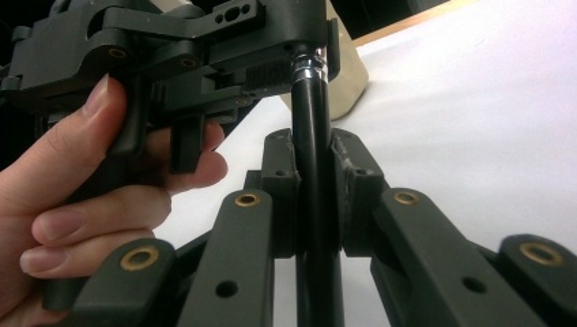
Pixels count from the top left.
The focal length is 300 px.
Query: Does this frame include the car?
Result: no
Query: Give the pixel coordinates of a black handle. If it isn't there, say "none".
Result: (313, 169)
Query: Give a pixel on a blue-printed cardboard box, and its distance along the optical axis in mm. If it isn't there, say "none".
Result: none
